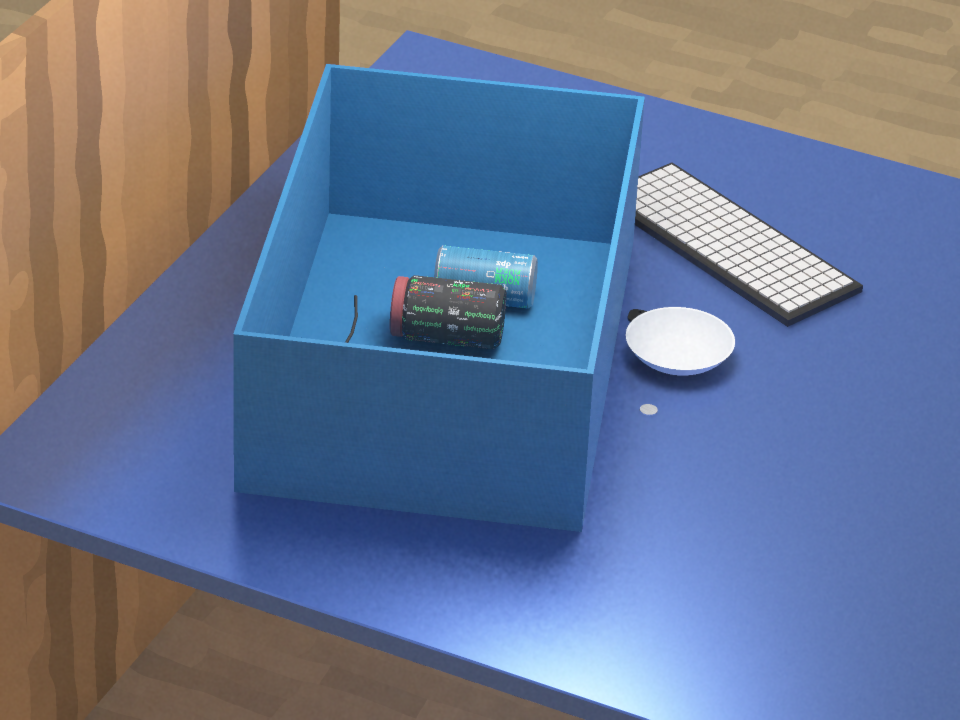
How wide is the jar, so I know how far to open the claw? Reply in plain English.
To fit around the jar, the fingers should spread 8 cm.
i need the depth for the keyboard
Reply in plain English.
The keyboard has a depth from the camera of 424 cm.
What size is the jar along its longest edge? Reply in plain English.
The span of the jar along its longest direction is 14 cm.
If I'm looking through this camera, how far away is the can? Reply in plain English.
Looking through the camera, the can is about 409 cm away.
